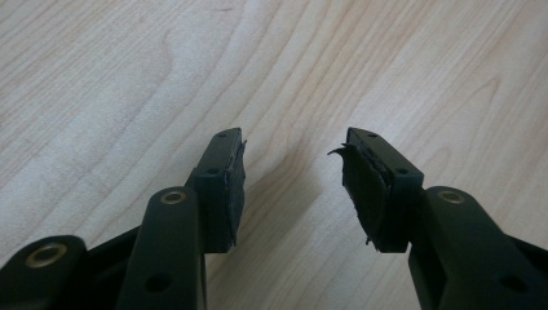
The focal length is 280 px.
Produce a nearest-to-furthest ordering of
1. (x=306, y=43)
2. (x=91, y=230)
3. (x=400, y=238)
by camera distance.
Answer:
(x=400, y=238) < (x=91, y=230) < (x=306, y=43)

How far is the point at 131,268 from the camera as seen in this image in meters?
0.05

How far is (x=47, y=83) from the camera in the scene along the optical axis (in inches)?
4.41

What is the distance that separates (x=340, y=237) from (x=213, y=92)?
84mm

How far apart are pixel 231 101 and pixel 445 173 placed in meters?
0.11

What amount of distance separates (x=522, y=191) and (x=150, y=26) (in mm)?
195

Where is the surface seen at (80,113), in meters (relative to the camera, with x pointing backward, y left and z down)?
(-0.112, 0.078, -0.017)

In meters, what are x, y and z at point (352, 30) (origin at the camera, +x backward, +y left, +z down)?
(-0.137, -0.038, -0.061)

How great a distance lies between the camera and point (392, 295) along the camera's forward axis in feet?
0.40

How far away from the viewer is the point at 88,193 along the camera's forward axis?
0.11 metres

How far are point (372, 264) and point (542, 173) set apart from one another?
10.3 cm

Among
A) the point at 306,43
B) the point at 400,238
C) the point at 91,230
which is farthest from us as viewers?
the point at 306,43

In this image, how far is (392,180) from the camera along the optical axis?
0.240ft

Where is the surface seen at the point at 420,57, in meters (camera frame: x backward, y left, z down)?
(-0.141, -0.074, -0.049)

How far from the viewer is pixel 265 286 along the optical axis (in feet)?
0.38

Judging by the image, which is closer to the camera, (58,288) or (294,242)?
(58,288)

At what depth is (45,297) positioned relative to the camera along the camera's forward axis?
46 millimetres

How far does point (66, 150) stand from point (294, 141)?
0.302 feet

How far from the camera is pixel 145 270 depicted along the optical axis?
0.169 feet

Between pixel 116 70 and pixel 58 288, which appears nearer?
pixel 58 288

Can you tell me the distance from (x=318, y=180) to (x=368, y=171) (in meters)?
0.04

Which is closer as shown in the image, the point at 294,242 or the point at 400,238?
the point at 400,238

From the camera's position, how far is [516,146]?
0.468 ft
